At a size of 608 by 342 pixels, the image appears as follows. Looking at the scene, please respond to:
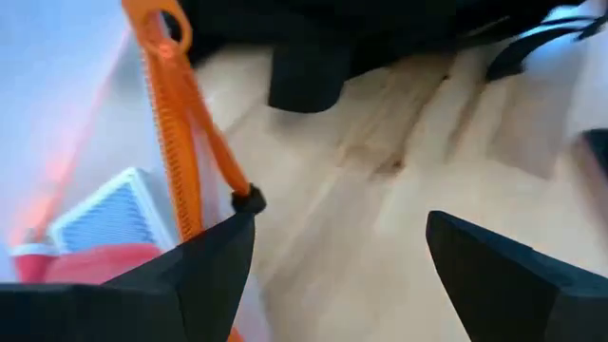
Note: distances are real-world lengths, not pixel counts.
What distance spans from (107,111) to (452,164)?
0.30 meters

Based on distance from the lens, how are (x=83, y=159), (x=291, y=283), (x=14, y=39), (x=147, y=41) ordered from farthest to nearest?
1. (x=14, y=39)
2. (x=83, y=159)
3. (x=291, y=283)
4. (x=147, y=41)

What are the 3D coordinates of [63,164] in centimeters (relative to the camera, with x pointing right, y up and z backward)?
(-20.4, 0.8, -25.5)

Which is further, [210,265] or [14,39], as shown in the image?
[14,39]

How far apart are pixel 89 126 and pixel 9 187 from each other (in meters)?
0.08

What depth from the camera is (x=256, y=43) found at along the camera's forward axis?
31.9 cm

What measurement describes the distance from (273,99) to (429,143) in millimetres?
123

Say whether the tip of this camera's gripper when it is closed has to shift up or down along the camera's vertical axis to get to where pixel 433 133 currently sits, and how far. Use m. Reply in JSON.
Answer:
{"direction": "up", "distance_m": 0.050}

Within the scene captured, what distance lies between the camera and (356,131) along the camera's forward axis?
0.801 ft

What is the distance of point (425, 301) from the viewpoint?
0.17m

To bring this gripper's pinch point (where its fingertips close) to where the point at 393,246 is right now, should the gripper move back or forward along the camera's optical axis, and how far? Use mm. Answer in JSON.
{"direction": "forward", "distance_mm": 82}

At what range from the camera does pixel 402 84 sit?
0.27 meters

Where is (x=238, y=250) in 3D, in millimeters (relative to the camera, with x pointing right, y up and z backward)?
(-20, -22, -89)

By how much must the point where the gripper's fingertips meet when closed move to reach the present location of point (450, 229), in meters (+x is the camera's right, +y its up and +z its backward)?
(0.032, 0.003, 0.021)

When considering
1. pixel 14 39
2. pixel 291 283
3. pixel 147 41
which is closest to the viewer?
pixel 147 41

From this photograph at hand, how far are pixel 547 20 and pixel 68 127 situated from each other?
0.42 m

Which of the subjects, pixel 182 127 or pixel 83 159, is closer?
pixel 182 127

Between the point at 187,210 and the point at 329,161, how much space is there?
0.15m

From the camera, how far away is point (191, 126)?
0.269 ft

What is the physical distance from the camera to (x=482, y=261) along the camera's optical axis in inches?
2.89

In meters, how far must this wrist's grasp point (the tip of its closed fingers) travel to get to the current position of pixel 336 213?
0.10

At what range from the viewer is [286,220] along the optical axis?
0.680ft

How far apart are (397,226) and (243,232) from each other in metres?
0.13

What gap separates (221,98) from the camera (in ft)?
0.92

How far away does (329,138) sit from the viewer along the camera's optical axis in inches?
9.57

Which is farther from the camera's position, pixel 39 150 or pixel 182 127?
pixel 39 150

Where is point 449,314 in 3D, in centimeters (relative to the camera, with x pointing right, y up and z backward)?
(3.9, -3.8, -8.3)
